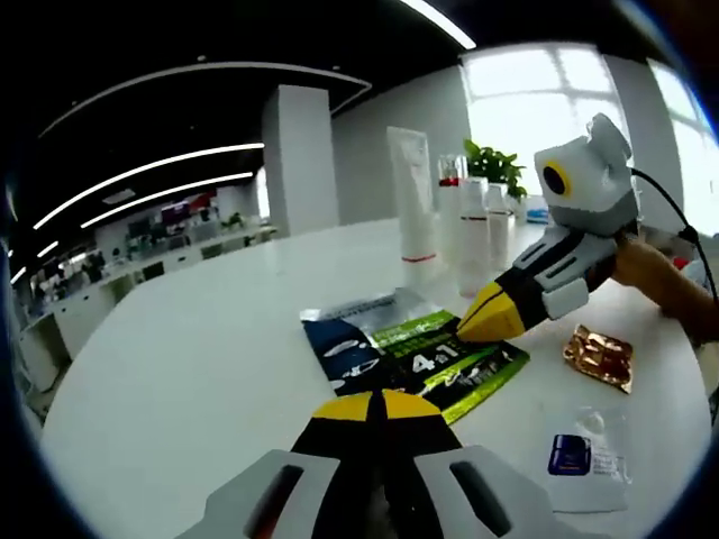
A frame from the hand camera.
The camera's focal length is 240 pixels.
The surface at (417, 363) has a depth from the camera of 14.3 cm.
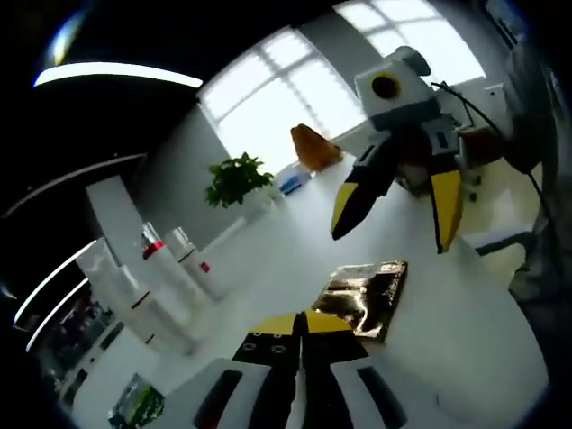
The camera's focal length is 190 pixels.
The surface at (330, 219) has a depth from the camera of 29.0 cm.
